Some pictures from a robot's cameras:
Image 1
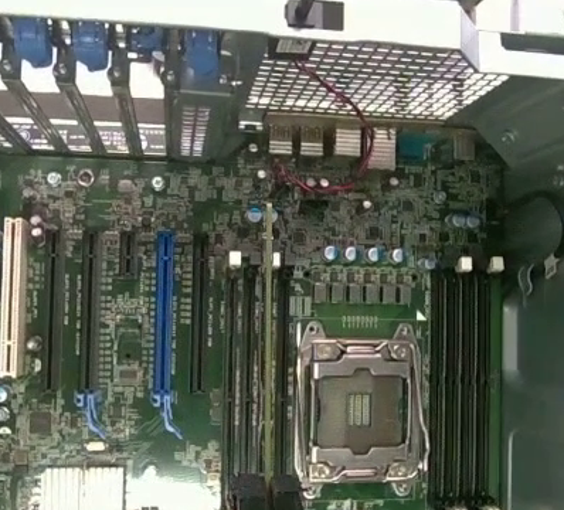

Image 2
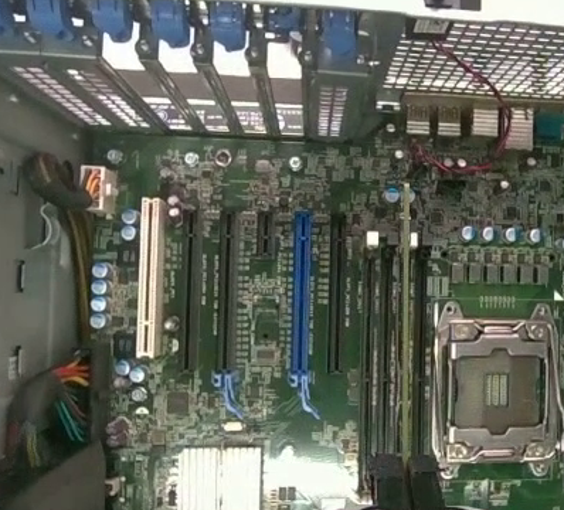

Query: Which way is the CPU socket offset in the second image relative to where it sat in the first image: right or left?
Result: right
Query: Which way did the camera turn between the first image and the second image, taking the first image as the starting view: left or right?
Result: left
